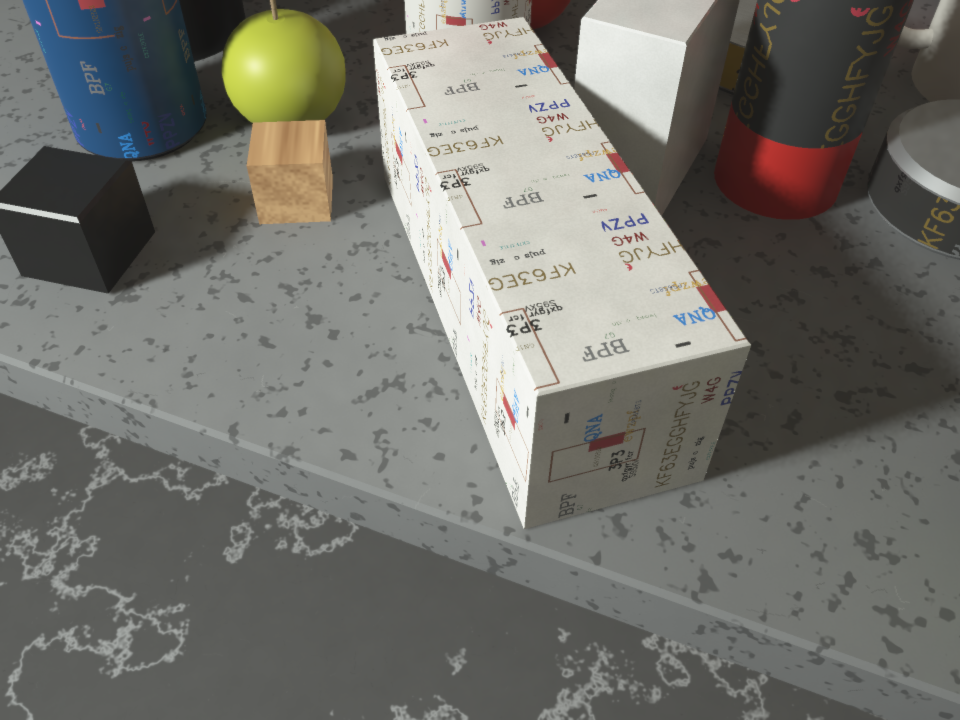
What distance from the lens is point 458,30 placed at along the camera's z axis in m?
0.390

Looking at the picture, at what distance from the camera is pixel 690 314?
0.277 meters

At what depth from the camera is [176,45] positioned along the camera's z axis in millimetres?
421

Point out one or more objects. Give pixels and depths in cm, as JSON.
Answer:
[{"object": "box", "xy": [654, 81], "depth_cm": 35.5}, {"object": "block", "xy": [290, 171], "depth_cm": 39.6}]

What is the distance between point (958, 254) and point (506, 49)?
8.63 inches

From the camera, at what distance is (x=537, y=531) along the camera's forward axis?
0.311 m

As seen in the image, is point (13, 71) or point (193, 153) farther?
point (13, 71)

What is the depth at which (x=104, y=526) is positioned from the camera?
1.350 m

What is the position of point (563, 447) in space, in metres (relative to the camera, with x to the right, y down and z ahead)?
(0.026, 0.027, 0.280)

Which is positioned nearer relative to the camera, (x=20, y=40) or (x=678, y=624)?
(x=678, y=624)

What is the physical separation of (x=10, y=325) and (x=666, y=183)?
11.30 inches

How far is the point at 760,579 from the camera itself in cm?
30.0

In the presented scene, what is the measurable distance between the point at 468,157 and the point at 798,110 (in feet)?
0.499

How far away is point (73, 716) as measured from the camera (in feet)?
3.819

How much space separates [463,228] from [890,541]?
0.596ft

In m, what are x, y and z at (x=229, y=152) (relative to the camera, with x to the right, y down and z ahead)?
(-0.126, -0.104, 0.453)

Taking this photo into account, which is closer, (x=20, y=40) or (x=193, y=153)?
(x=193, y=153)

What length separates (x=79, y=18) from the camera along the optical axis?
386mm
